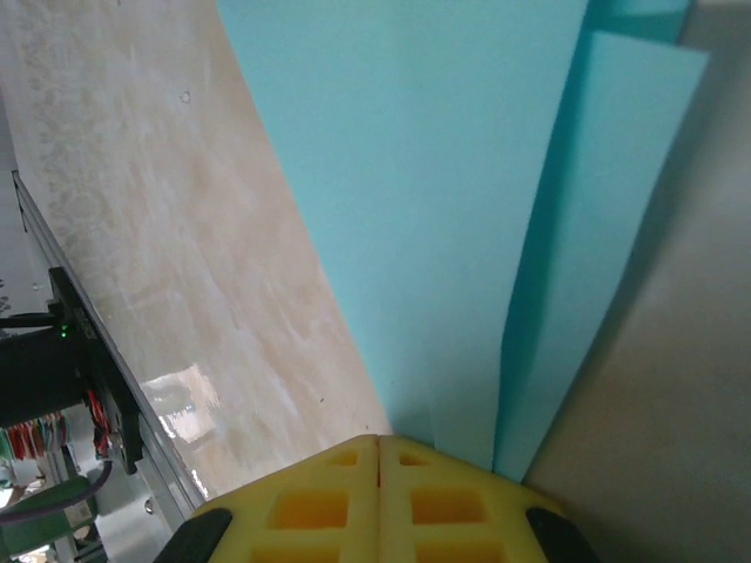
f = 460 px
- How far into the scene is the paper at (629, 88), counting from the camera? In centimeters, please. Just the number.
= 5
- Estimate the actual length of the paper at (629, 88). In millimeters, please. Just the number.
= 54
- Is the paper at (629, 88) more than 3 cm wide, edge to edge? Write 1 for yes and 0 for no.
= 0
